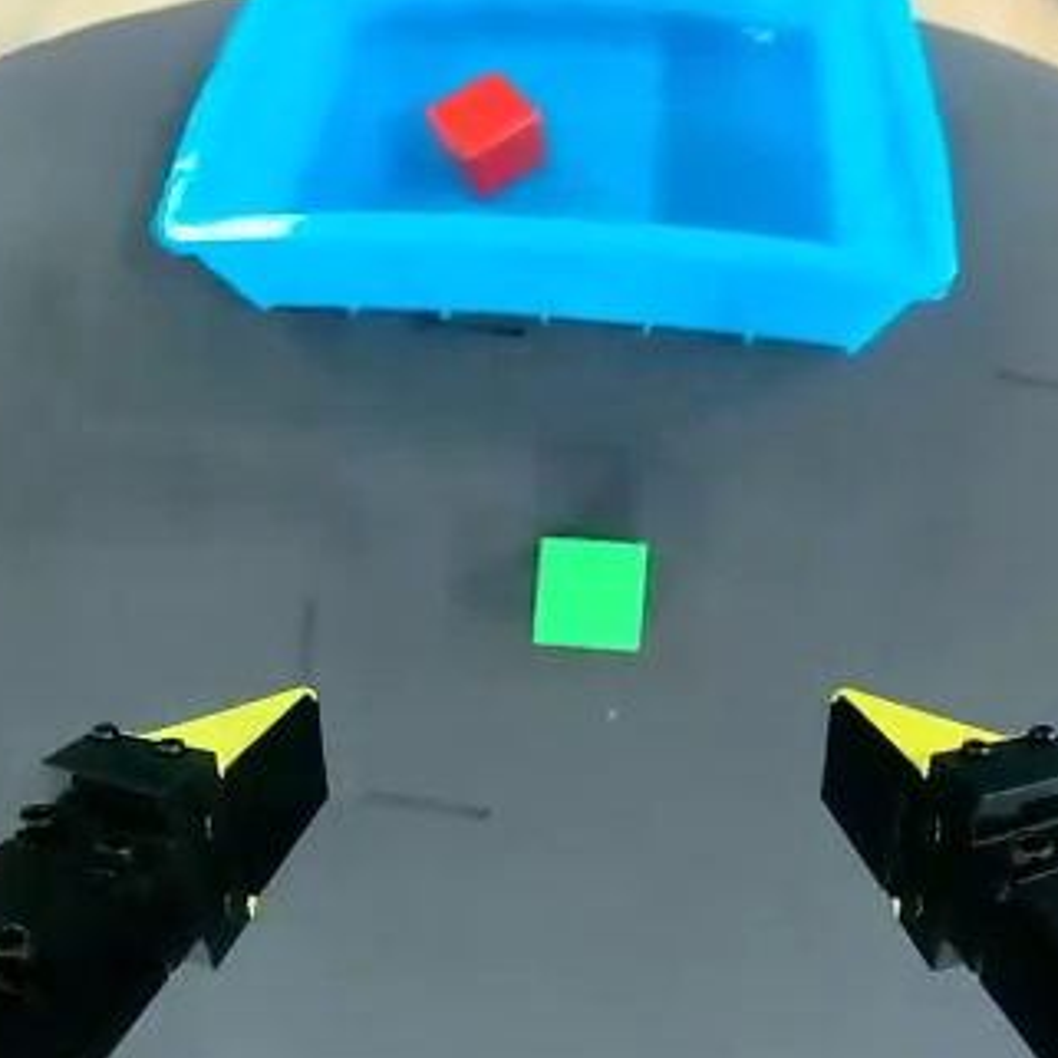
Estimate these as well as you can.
From where the picture was taken, the green cube at [588, 594] is about 190 millimetres away.
The green cube at [588, 594] is approximately 32 millimetres in width.
The photo places the blue plastic box at [571, 271] at a depth of 186 millimetres.
